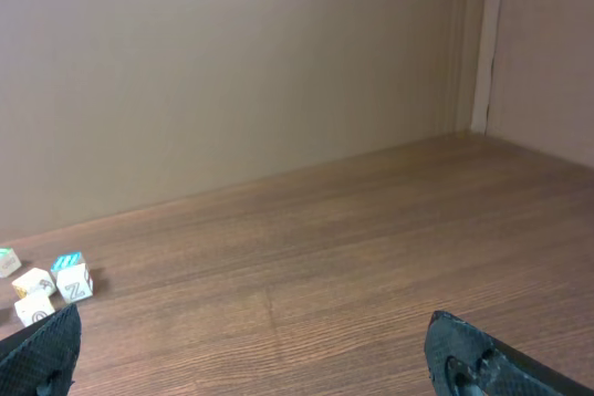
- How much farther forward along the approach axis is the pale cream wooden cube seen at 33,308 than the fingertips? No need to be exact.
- 22 cm more.
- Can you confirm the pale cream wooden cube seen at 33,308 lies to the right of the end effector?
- No
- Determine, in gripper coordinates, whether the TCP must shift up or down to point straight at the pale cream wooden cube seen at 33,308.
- Go down.
